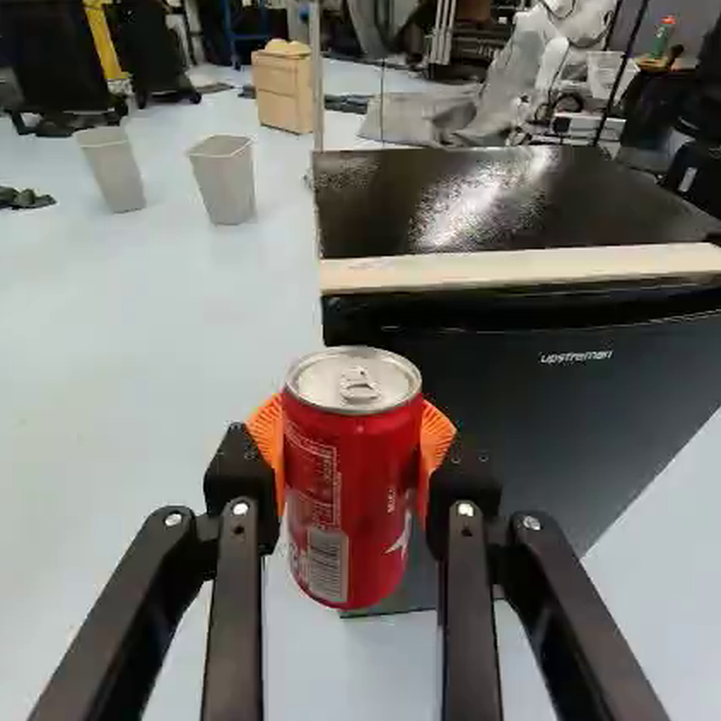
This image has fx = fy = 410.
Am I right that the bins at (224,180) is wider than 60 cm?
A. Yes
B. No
B
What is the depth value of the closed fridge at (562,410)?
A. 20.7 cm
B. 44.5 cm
B
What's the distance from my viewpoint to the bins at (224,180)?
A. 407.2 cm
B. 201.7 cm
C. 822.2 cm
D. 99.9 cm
B
